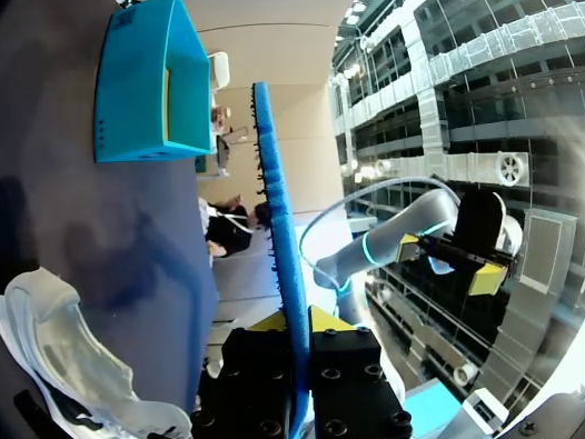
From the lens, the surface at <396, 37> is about 3960 millimetres away.
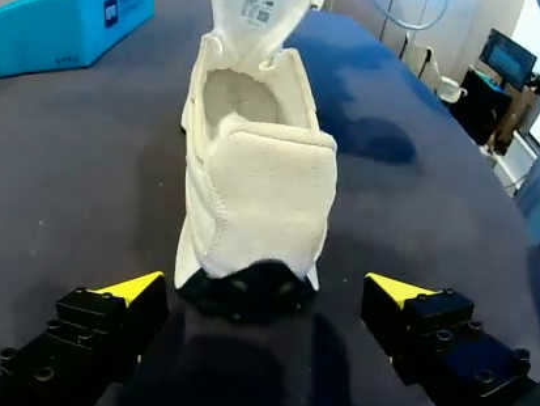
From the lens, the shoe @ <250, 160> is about 88 millimetres away.
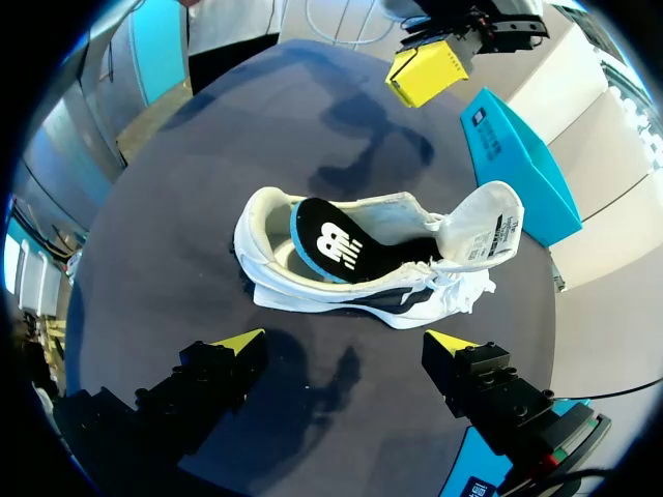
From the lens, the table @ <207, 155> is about 249 millimetres away.
